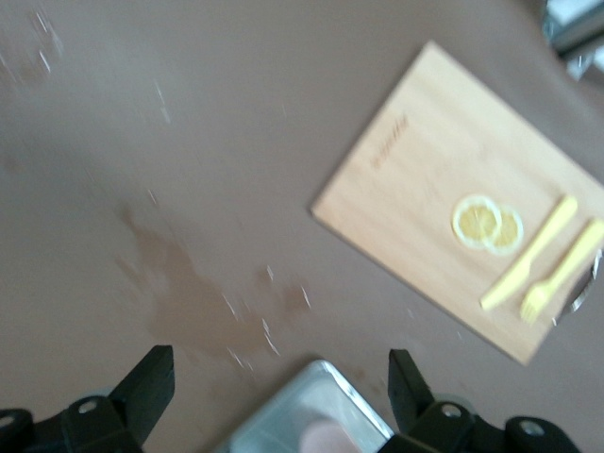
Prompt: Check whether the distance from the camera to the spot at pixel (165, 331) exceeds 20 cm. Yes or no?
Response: Yes

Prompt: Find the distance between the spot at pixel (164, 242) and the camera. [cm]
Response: Maybe 40.7 cm.

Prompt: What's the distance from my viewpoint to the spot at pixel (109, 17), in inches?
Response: Maybe 15.2 in.

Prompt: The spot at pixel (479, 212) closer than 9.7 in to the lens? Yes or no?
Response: No

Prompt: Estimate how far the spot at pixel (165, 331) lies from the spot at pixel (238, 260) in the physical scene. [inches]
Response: I get 4.5 in.

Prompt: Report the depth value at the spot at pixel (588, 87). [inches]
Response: Approximately 17.9 in.

